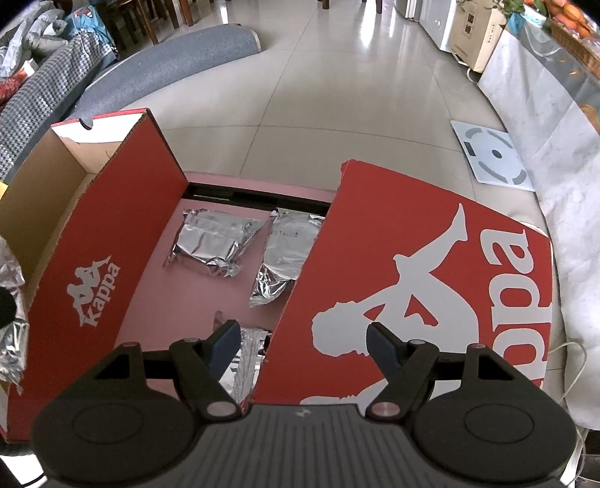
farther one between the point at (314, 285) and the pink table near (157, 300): pink table near (157, 300)
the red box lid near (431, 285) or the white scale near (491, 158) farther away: white scale
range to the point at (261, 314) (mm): 244
